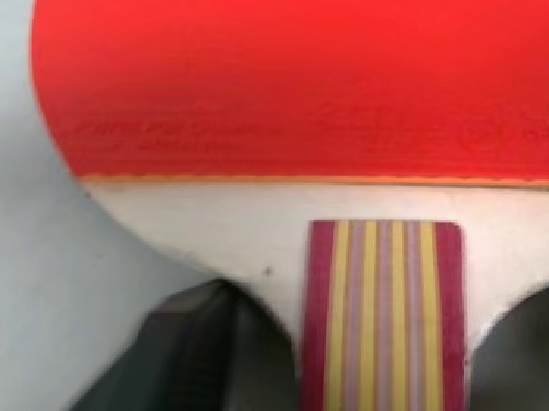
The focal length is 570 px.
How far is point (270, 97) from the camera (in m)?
0.100
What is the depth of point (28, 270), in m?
0.110
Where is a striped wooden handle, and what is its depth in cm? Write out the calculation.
Pixel: (379, 376)
Endpoints: (301, 407), (466, 407)
Apparent size = 466 - 301 = 165 px
Physical size ≈ 2.2 cm
Distance = focal length × physical size / apparent size = 570 × 2.2 / 165 = 7.6 cm
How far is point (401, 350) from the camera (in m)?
0.080
